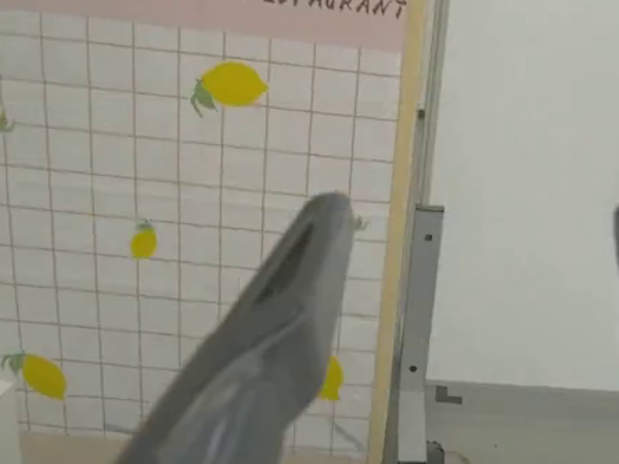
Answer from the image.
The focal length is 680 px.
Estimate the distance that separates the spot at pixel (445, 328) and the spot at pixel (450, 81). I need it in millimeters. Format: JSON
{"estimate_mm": 381}
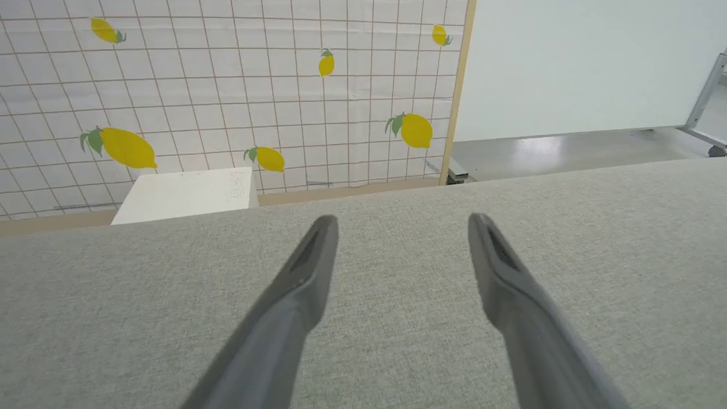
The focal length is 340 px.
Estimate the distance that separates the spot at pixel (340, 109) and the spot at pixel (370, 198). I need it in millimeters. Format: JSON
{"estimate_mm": 480}
